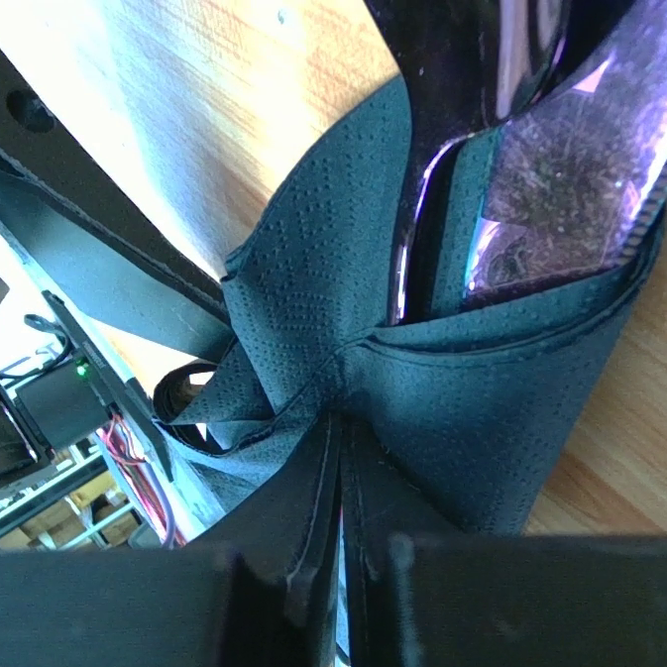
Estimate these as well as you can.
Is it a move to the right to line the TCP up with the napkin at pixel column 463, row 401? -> Yes.
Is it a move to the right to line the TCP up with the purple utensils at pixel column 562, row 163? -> Yes.
